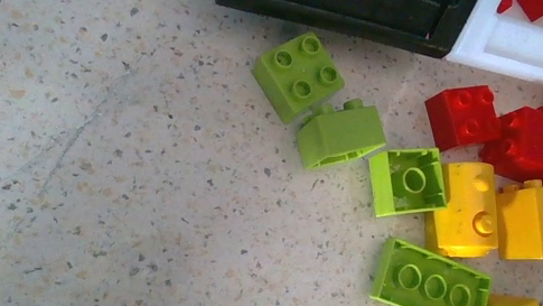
[request] If a line-scan sensor read this frame column by column starting from the left edge, which would it capture first, the small yellow brick at x=459, y=230 or the green brick at x=296, y=74?
[reply] the green brick
[request] If this camera image were flipped horizontally once, which side of the green brick at x=296, y=74 would the small yellow brick at x=459, y=230 be on: left or right?
[reply] left
